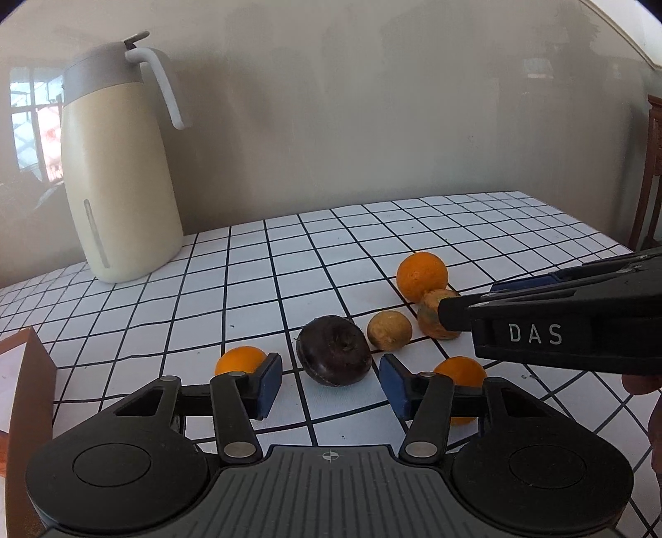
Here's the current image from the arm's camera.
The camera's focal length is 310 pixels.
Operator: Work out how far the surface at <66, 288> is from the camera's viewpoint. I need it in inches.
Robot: ~11.7 inches
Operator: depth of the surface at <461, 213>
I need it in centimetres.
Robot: ~40.1 centimetres
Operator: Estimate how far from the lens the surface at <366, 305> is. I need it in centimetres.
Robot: ~24.0 centimetres
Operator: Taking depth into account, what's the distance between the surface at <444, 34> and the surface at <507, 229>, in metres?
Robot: ~0.336 metres
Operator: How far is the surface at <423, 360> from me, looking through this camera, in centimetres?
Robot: ~18.8 centimetres
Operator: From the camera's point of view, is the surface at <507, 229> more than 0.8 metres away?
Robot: no
